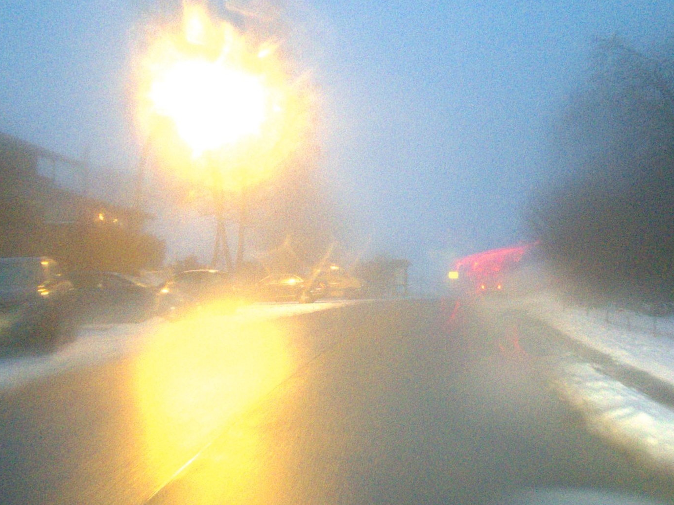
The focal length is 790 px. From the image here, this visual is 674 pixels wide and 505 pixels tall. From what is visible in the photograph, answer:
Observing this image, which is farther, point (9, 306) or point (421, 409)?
point (9, 306)

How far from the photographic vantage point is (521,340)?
623 inches

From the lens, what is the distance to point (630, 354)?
12466 mm

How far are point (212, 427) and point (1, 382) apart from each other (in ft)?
12.1

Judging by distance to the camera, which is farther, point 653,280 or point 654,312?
point 654,312

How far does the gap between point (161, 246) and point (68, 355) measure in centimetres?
3355

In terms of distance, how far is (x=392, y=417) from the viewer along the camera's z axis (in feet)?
26.7

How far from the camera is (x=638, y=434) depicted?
6.65m

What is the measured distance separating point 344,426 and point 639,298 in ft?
91.4

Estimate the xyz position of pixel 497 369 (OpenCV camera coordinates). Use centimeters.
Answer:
(247, 171, 1200)

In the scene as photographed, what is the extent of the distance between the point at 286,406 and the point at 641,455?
13.0 ft

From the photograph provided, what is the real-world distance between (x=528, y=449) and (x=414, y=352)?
786cm

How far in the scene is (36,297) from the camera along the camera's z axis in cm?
1342

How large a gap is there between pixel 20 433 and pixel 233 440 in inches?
79.8

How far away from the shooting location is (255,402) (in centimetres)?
902

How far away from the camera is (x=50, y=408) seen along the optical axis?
858 centimetres

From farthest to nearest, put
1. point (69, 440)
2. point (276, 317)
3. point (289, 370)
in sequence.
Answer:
point (276, 317) → point (289, 370) → point (69, 440)

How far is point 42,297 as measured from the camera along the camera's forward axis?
44.1 ft

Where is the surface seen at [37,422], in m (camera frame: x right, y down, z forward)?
(-2.91, 1.58, 7.92)

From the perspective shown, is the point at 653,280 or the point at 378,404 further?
the point at 653,280

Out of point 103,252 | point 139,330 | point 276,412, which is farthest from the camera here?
point 103,252

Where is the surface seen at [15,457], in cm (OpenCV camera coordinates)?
(-255, 156, 648)

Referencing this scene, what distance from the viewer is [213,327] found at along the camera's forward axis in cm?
1942
